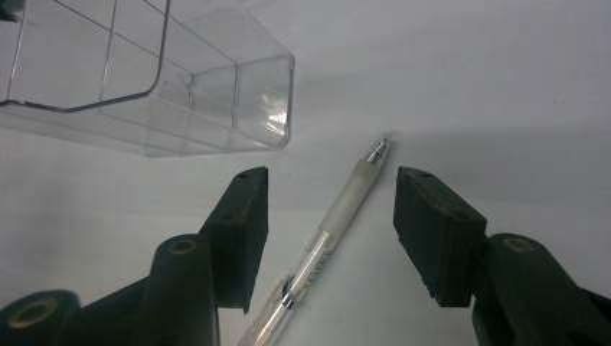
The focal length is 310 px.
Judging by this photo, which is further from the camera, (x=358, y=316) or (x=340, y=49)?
(x=340, y=49)

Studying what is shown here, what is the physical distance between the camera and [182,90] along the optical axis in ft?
0.370

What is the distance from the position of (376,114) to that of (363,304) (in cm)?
9.1

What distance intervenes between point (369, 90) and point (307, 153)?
0.151ft

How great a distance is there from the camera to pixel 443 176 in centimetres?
13.7

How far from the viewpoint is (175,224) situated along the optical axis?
0.684ft

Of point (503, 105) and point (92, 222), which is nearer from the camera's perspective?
point (503, 105)

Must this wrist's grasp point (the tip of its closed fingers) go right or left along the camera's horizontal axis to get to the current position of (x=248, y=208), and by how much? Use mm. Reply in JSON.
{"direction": "left", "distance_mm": 23}

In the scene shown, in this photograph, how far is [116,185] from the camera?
24.5 cm

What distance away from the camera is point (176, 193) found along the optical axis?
0.212 metres

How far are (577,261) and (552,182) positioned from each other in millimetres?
29

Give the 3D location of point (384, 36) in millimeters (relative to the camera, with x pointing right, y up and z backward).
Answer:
(41, 69, -160)

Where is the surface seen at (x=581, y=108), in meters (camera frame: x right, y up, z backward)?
(0.105, 0.024, -0.118)

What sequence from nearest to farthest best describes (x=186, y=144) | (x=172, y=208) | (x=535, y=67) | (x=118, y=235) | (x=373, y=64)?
(x=535, y=67) < (x=373, y=64) < (x=186, y=144) < (x=172, y=208) < (x=118, y=235)

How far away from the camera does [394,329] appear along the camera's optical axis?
13.7 centimetres

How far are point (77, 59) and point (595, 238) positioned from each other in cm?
23.8

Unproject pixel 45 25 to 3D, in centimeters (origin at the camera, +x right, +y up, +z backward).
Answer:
(-12.0, 6.8, -14.3)

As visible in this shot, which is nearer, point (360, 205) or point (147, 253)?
point (360, 205)

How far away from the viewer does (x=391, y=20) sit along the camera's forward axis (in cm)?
15.9

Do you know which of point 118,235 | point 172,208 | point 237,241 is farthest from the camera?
point 118,235

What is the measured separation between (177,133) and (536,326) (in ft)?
0.495

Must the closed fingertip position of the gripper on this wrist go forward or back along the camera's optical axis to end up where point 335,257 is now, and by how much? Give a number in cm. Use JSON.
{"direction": "forward", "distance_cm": 4.2}

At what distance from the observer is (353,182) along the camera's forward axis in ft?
0.484

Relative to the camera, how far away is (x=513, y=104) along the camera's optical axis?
129mm

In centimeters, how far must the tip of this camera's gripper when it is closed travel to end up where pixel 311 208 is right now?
5.4

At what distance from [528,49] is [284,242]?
14.2 cm

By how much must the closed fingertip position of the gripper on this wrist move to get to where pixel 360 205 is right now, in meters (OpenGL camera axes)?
(0.018, -0.010, -0.040)
